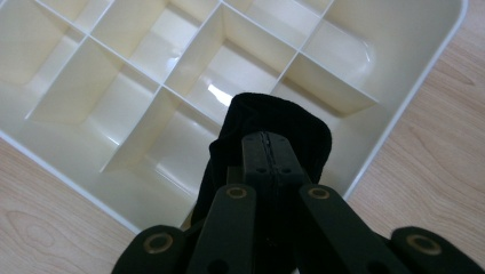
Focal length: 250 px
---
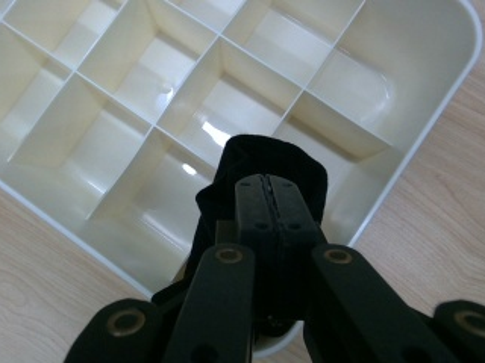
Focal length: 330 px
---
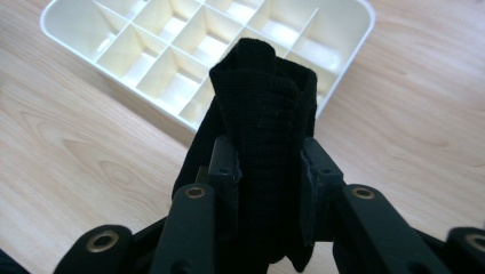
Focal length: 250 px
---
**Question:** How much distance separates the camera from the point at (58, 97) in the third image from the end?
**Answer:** 16.0 centimetres

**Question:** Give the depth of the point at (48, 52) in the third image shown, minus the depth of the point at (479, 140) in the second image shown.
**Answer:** 10.6 centimetres

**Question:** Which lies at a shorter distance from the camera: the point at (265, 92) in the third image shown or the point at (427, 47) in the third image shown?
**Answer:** the point at (265, 92) in the third image shown

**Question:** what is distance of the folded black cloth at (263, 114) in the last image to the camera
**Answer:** 8.3 centimetres

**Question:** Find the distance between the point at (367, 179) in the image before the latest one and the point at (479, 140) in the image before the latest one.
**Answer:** 10.1 centimetres

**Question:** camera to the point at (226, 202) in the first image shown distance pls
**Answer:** 6.6 centimetres

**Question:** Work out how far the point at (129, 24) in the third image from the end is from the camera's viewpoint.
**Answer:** 17.9 centimetres

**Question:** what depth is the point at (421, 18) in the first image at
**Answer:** 14.6 centimetres

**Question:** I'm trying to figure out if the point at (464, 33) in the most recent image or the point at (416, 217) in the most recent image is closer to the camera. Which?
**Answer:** the point at (416, 217) in the most recent image

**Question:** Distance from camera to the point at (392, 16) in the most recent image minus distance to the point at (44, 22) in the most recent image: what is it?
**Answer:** 7.3 centimetres

